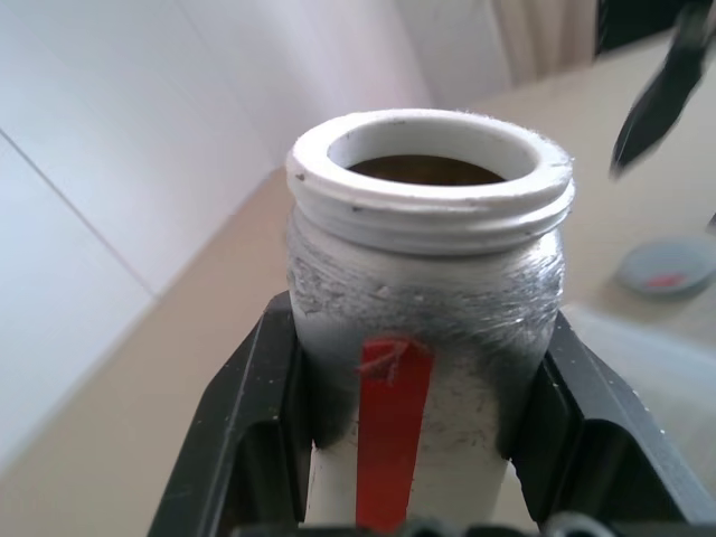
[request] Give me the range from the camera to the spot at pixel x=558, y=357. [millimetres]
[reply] 68 millimetres.
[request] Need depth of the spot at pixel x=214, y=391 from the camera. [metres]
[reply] 0.064 metres.
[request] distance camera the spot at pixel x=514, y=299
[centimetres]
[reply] 5.8 centimetres.
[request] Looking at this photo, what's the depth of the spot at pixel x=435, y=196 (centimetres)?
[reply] 5.2 centimetres.
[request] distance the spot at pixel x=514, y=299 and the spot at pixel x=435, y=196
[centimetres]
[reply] 1.8 centimetres.
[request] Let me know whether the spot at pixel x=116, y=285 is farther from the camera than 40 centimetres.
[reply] Yep.
